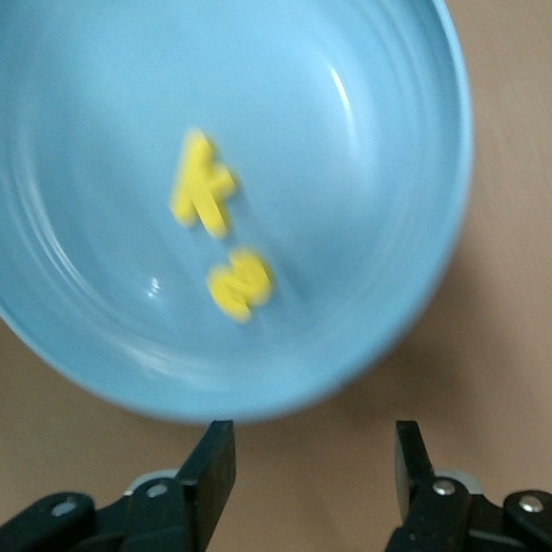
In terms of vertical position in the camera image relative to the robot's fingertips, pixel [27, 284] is further up.
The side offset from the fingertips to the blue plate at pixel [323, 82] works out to 0.3 cm right.
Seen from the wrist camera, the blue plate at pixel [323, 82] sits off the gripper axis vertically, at 12.8 cm up.
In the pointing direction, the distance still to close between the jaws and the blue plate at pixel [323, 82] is 1.8 cm.
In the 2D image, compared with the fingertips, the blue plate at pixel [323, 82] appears higher.
